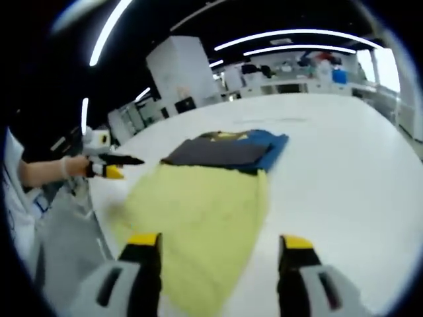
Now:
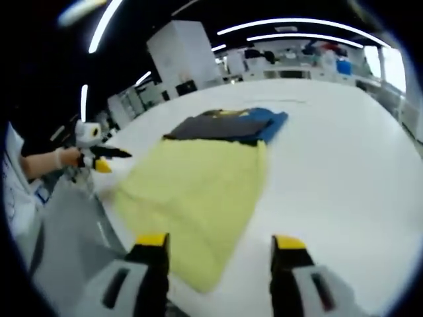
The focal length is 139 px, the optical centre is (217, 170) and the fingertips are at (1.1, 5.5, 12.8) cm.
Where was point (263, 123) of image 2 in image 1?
[263, 149]
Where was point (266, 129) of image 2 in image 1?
[266, 155]
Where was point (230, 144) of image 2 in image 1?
[230, 172]
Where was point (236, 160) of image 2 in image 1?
[236, 191]
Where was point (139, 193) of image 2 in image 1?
[136, 221]
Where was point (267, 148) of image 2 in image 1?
[267, 177]
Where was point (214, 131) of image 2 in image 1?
[212, 157]
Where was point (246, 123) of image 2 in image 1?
[246, 148]
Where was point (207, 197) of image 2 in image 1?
[205, 232]
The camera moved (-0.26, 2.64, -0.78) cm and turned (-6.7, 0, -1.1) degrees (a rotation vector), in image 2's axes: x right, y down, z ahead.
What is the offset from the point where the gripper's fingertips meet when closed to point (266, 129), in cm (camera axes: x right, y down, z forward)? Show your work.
In image 1: (266, 155)
Lens distortion: too large to triangulate
Estimated depth ≈ 27.0 cm
Right of the camera ≈ 10.3 cm
Down from the camera ≈ -8.8 cm
Offset = (right, down, depth) - fingertips = (10.3, -8.8, 27.0) - (1.1, 5.5, 12.8) = (9.2, -14.3, 14.2) cm
Is that point where the fingertips would close? no
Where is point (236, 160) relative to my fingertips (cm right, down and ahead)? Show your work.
In image 1: (236, 191)
Lens distortion: small
With the camera's turn undone = (236, 191) rotated by (6.7, 0, 1.1) degrees = (236, 175)
Disparity in y = 175 - 160 = 15 px
Pixels from centre = 175 - 170 = 5 px
Depth = (focal length * move down - pixels from centre * move ahead) / disparity = (139 * 2.64 - 5 * (-0.78)) / 15 = (366.96 - (-3.9)) / 15 = 370.86 / 15 = 24.7 cm
Right of the camera = (x - centre x) * depth / focal length = (236 - 217) * 24.7 / 139 = 3.4 cm
Down from the camera = (y - centre y) * depth / focal length = (160 - 170) * 24.7 / 139 = -1.8 cm
Offset = (right, down, depth) - fingertips = (3.4, -1.8, 24.7) - (1.1, 5.5, 12.8) = (2.3, -7.3, 11.9) cm
Is that point where the fingertips would close? no
